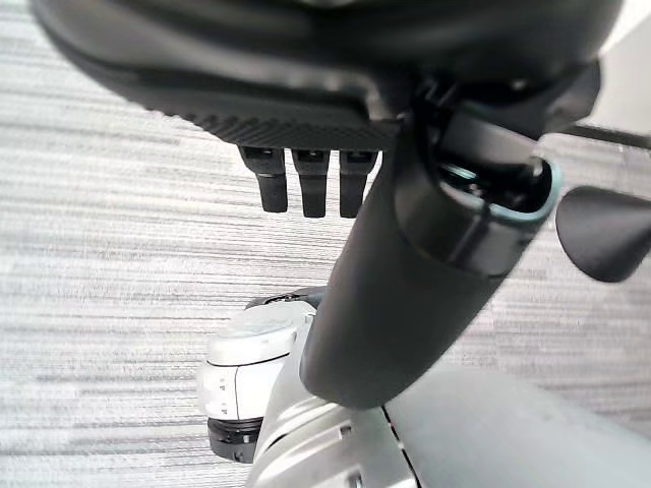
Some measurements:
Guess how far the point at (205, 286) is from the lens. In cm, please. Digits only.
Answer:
57.3
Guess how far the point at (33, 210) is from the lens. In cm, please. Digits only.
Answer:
52.9
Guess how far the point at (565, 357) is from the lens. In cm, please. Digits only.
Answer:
72.2
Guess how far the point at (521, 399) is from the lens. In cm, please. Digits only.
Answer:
12.7
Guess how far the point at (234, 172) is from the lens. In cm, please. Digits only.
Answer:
60.3
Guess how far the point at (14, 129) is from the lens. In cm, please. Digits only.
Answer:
53.3
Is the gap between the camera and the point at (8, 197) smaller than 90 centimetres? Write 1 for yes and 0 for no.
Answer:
1
